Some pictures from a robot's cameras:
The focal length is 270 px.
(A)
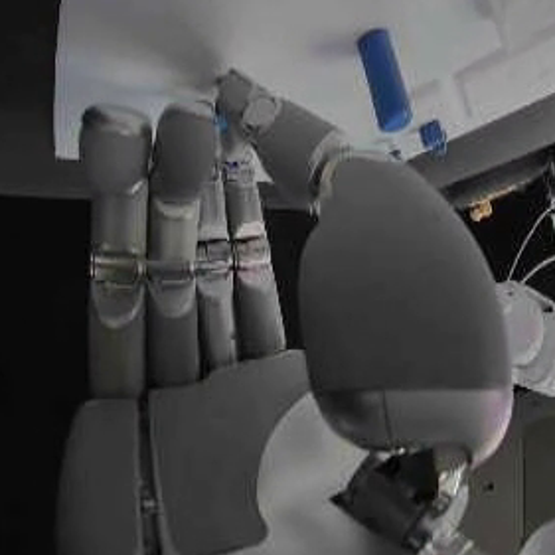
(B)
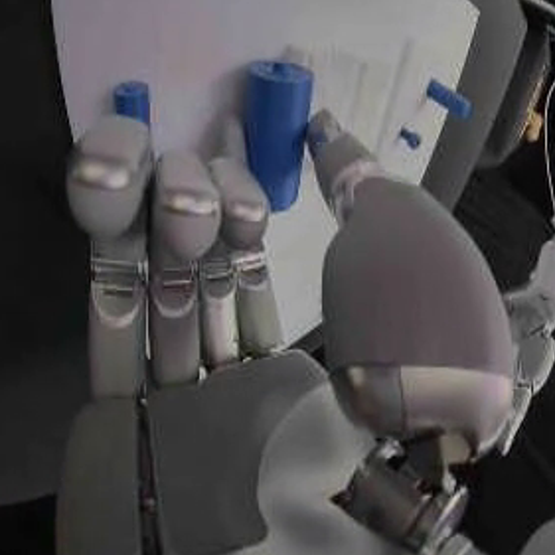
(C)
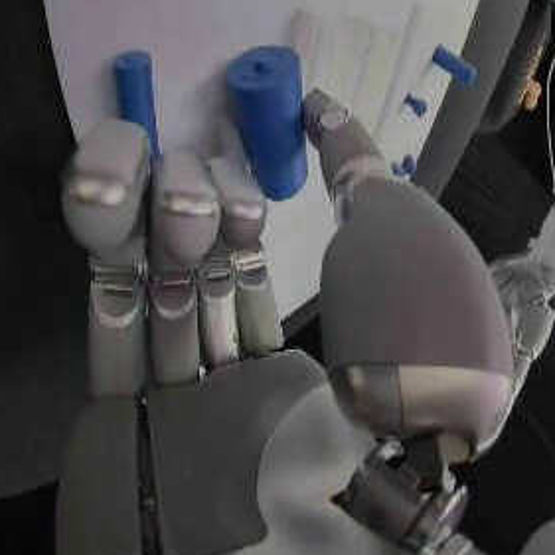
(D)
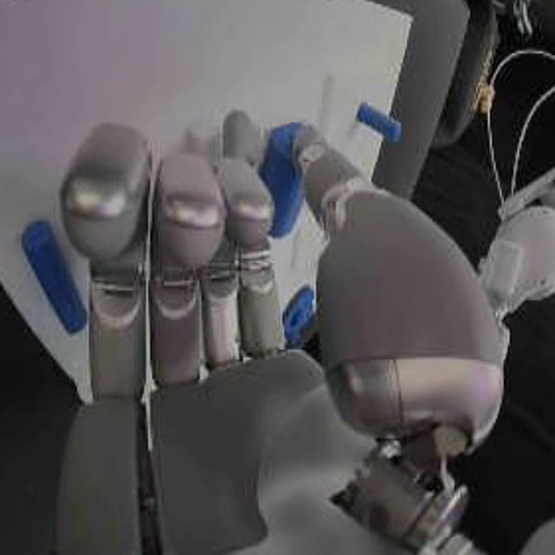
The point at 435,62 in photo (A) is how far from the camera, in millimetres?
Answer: 132 millimeters
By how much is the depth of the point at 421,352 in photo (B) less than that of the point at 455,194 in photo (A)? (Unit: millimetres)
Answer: 1194 millimeters
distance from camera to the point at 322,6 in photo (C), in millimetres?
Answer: 103 millimeters
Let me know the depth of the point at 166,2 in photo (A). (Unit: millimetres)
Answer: 70 millimeters
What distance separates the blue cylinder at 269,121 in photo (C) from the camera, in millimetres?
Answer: 104 millimeters
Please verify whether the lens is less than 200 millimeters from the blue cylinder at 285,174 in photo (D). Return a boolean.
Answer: True
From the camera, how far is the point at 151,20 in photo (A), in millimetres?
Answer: 75 millimeters
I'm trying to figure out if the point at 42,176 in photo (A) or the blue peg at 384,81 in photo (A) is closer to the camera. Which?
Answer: The blue peg at 384,81 in photo (A)
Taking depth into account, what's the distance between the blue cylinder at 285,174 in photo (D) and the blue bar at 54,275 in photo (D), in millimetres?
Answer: 126 millimeters
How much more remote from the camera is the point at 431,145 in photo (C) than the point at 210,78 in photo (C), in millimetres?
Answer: 251 millimeters
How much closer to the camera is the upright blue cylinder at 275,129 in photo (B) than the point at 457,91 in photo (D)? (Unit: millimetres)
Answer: 936 millimeters
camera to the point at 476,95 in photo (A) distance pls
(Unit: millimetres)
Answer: 174 millimeters
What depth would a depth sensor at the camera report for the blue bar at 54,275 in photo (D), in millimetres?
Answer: 92 millimeters
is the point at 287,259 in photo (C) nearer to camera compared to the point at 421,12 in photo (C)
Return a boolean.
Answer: False
